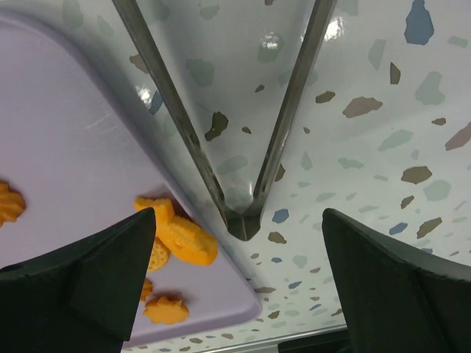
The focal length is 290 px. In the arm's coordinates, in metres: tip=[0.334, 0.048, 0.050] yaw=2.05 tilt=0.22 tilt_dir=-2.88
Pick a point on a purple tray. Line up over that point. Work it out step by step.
Purple tray: at (79, 168)
Spot straight below the gripper: (235, 169)
Gap right in the image ≈ -0.094 m
Gap up in the image ≈ 0.006 m
Image right, in the arm's axes = (cos(yaw), sin(yaw)) = (cos(2.05), sin(2.05)) = (-0.461, 0.887)
Image up, in the arm's axes = (-sin(yaw), cos(yaw)) = (-0.887, -0.461)
Move = gap right · image right + gap up · image up = -0.094 · (-0.461, 0.887) + 0.006 · (-0.887, -0.461) = (0.038, -0.086) m
New position = tip + move = (0.334, 0.048) + (0.038, -0.086) = (0.372, -0.038) m
Length of the move = √(0.038² + (-0.086)²) = 0.094 m
Lined up before the move (within 0.02 m)? 0.094 ≥ 0.02, so no
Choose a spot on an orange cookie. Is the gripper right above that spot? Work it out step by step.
Orange cookie: at (163, 310)
Spot straight below the gripper: (235, 169)
Gap right in the image ≈ -0.069 m
Gap up in the image ≈ -0.152 m
Image right, in the arm's axes = (cos(yaw), sin(yaw)) = (cos(2.05), sin(2.05)) = (-0.461, 0.887)
Image up, in the arm's axes = (-sin(yaw), cos(yaw)) = (-0.887, -0.461)
Move = gap right · image right + gap up · image up = -0.069 · (-0.461, 0.887) + (-0.152) · (-0.887, -0.461) = (0.167, 0.009) m
New position = tip + move = (0.334, 0.048) + (0.167, 0.009) = (0.501, 0.057) m
Length of the move = √(0.167² + 0.009²) = 0.167 m
Lined up (within 0.02 m)? 0.167 ≥ 0.02, so no
